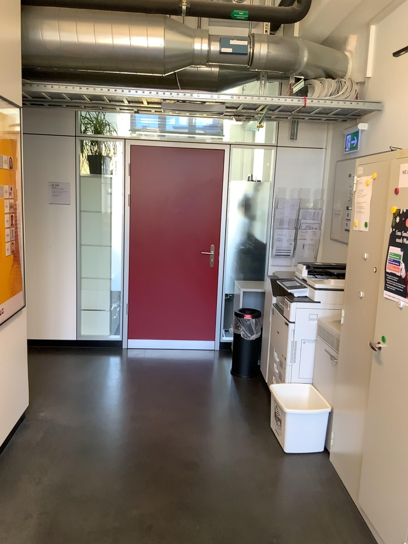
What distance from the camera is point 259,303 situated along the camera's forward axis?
447 cm

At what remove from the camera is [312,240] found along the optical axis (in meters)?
4.69

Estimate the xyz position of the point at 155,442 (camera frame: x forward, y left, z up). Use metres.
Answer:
(3.02, 0.32, -1.17)

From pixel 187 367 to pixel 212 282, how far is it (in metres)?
0.94

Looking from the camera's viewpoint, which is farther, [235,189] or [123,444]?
[235,189]

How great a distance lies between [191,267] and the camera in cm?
475

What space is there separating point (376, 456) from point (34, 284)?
12.0 feet

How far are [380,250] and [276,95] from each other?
1969 millimetres

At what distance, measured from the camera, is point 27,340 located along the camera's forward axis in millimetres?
4695

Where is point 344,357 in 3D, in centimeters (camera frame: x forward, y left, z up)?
(269, -83, -54)

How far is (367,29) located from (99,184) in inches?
110

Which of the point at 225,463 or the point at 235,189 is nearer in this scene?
the point at 225,463

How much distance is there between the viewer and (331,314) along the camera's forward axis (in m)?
3.06

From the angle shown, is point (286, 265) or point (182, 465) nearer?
point (182, 465)

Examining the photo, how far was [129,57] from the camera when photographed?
3268 mm

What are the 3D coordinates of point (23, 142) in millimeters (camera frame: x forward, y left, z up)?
(4438, 1753, 1206)

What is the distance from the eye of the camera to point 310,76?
152 inches

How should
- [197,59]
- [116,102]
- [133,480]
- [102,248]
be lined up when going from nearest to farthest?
[133,480] → [197,59] → [116,102] → [102,248]

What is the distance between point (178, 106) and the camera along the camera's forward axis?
11.6 ft

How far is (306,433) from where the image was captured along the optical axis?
2949mm

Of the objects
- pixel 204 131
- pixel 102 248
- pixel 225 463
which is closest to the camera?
pixel 225 463

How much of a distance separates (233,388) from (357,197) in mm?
2151

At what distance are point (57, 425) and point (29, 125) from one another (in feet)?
9.28
